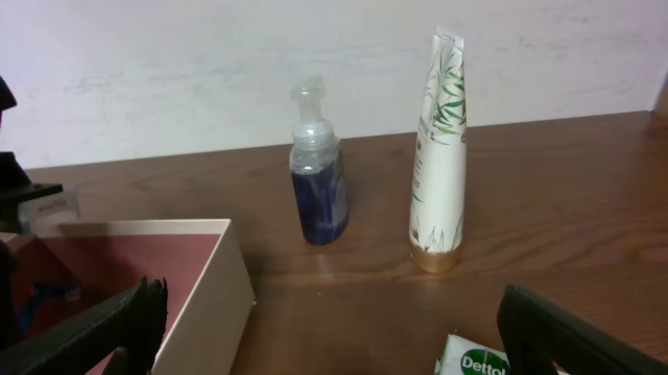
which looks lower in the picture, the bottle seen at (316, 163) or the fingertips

the fingertips

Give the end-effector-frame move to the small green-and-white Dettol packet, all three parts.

right 0.089 metres, down 0.120 metres, forward 0.079 metres

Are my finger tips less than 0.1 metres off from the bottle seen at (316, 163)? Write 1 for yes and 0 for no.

0

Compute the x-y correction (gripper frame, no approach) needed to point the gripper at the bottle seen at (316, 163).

left 0.015 metres, down 0.044 metres

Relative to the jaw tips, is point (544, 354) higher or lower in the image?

lower

